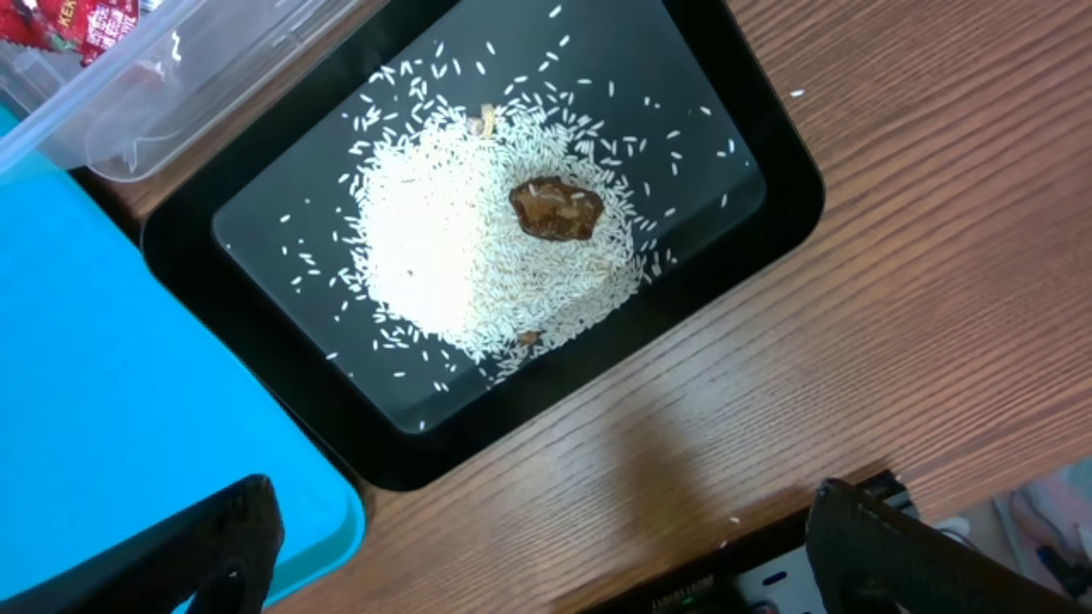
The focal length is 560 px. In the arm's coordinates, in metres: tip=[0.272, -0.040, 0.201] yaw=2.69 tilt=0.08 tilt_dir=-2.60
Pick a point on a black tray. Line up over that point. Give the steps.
Black tray: at (214, 278)
Going straight down, the gripper lands at: (528, 237)
Gap right in the image ~ -0.162 m
Gap up in the image ~ -0.024 m
Image right, in the arm's axes = (cos(yaw), sin(yaw)) = (cos(2.69), sin(2.69)) = (-0.900, 0.436)
Image up, in the arm's axes = (-sin(yaw), cos(yaw)) = (-0.436, -0.900)
Move = gap right * image right + gap up * image up = -0.162 * (-0.900, 0.436) + (-0.024) * (-0.436, -0.900) = (0.156, -0.049) m
Goal = tip + move = (0.272, -0.040) + (0.156, -0.049) = (0.428, -0.089) m
Distance to move = sqrt(0.156**2 + (-0.049)**2) = 0.164 m
Already lined up (within 0.02 m)? 0.164 >= 0.02, so no
